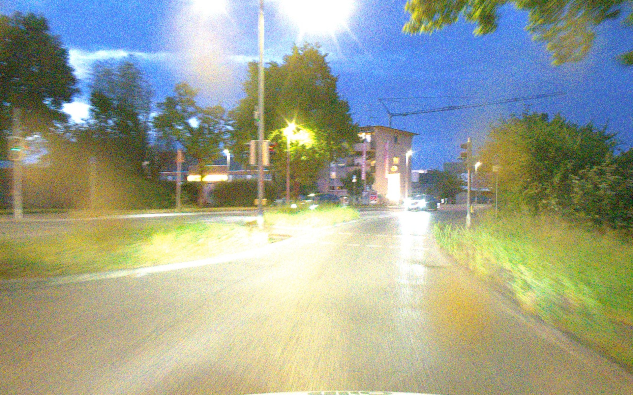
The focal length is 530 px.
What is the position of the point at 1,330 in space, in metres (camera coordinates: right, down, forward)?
(-3.25, 1.32, 5.40)

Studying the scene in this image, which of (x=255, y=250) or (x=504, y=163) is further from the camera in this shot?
(x=504, y=163)

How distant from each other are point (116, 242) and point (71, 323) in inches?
198

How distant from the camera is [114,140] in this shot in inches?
1418

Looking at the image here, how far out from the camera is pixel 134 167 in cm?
4044

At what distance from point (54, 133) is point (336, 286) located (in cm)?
3317

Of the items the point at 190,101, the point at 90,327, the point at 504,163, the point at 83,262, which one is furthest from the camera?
the point at 190,101

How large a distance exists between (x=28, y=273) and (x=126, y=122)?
30698 millimetres

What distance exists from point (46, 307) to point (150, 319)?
140 centimetres

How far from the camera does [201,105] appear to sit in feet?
112

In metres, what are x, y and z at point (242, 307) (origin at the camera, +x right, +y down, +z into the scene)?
(-1.03, 1.40, 6.91)

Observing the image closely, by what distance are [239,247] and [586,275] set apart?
785 cm

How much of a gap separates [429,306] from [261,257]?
533 centimetres

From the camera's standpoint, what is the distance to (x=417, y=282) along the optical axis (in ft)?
30.3

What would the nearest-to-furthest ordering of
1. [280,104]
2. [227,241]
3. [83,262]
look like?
[83,262]
[227,241]
[280,104]

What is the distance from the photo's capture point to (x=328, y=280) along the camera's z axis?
9067 millimetres

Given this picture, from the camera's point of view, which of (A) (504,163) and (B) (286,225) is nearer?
(A) (504,163)

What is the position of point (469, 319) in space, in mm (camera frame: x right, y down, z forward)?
(1800, 1450, 6468)

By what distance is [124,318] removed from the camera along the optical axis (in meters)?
6.00

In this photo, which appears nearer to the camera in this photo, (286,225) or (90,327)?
(90,327)

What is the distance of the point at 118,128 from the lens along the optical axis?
36.2 m

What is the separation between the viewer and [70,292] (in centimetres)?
743

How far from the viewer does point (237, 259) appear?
1134cm
